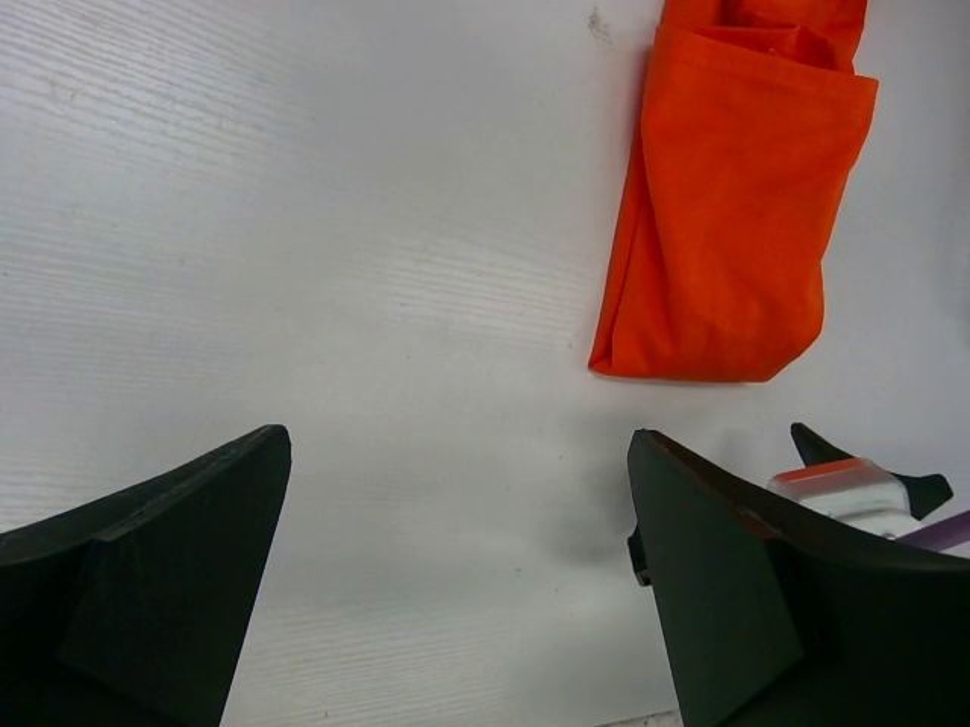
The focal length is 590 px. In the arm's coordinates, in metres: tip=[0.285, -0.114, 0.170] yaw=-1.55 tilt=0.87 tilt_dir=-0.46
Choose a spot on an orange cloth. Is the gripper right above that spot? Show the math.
Orange cloth: pixel (755, 114)
Spot straight below the gripper: (313, 367)
Gap right in the picture ≈ 0.231 m
Gap up in the picture ≈ 0.134 m
Picture right, in the arm's axes = (cos(yaw), sin(yaw)) = (cos(-1.55), sin(-1.55)) = (0.021, -1.000)
Picture up, in the arm's axes = (-sin(yaw), cos(yaw)) = (1.000, 0.021)
Move = gap right × picture right + gap up × picture up = 0.231 × (0.021, -1.000) + 0.134 × (1.000, 0.021) = (0.139, -0.228) m
New position = tip + move = (0.285, -0.114) + (0.139, -0.228) = (0.424, -0.342) m
Length of the move = √(0.139² + (-0.228)²) = 0.267 m
Lined up (within 0.02 m)? 0.267 ≥ 0.02, so no
